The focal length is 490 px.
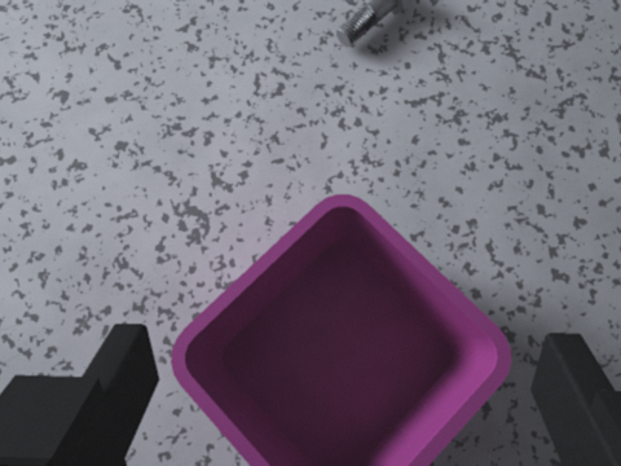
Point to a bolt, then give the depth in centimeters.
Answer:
(368,20), 35.7 centimeters

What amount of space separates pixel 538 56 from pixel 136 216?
31.8cm

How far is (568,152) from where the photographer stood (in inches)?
13.64

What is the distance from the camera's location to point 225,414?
0.23 meters

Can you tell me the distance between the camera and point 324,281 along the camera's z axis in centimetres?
32.7

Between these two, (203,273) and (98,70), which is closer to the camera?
(203,273)

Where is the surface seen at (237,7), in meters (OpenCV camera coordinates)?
(-0.057, -0.176, 0.385)

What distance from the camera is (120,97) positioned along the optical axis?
0.37m

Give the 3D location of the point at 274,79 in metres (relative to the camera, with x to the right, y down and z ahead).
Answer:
(-0.026, -0.115, 0.368)

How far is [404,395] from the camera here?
0.31 m

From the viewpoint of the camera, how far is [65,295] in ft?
1.09

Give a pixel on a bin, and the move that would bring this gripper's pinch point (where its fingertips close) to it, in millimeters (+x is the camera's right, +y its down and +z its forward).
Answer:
(340, 348), offset (11, 39, 176)

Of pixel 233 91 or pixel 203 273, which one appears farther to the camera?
pixel 233 91

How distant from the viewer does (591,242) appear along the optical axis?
0.33 m

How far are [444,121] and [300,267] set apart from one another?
15.3 centimetres

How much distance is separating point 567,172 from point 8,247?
39.3 centimetres

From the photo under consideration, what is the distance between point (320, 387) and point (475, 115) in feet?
0.72

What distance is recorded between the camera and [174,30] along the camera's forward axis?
38.2 centimetres
